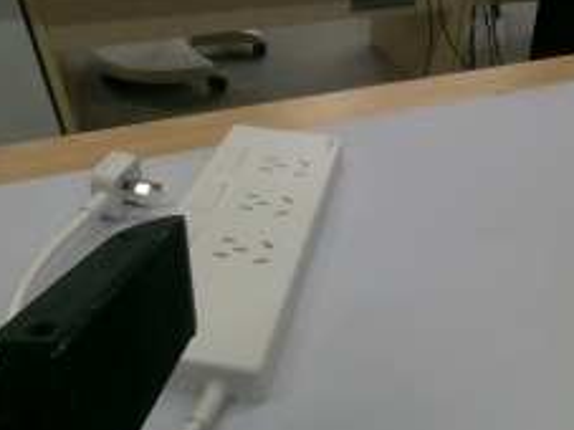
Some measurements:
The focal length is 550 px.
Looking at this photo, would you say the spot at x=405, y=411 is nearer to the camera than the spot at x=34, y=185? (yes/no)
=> yes
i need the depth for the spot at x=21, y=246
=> about 36.4 centimetres
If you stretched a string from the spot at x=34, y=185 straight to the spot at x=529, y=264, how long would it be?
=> about 34.5 centimetres
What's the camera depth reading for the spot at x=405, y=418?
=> about 25.7 centimetres
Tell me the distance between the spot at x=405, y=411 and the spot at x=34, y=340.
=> about 22.8 centimetres
